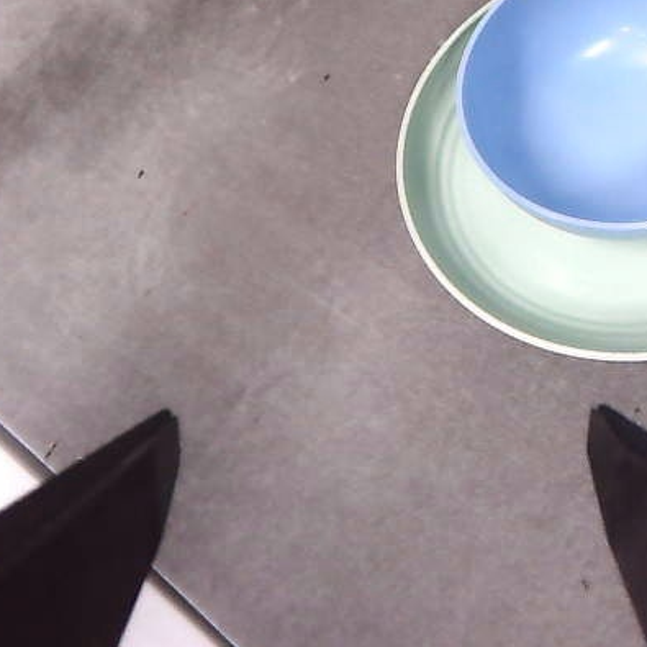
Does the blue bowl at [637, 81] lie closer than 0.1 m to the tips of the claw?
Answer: no
